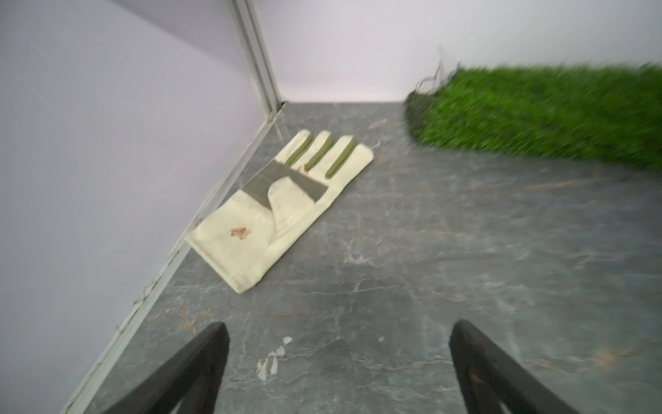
(1) Estimate the distance between the camera and the spot at x=470, y=197. Measure in millimetres. Use a full sentence.
Solution: The depth of the spot at x=470, y=197 is 285mm.
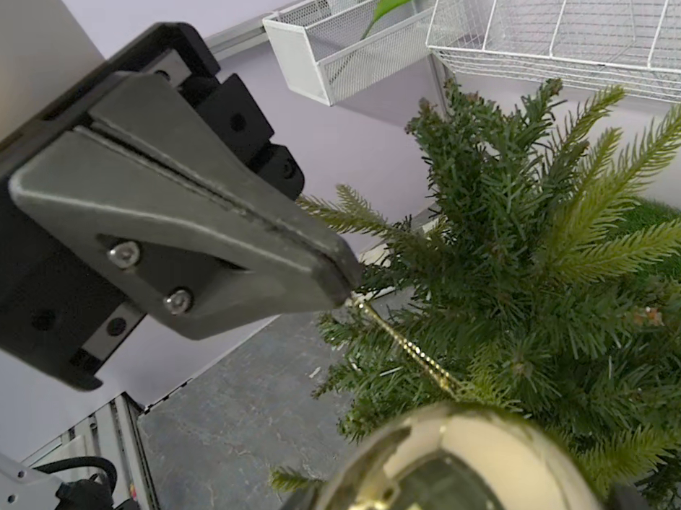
(2) Estimate the distance between the camera and the spot at x=159, y=36. Measure in millimetres. Use a full sentence.
Solution: The depth of the spot at x=159, y=36 is 152mm.
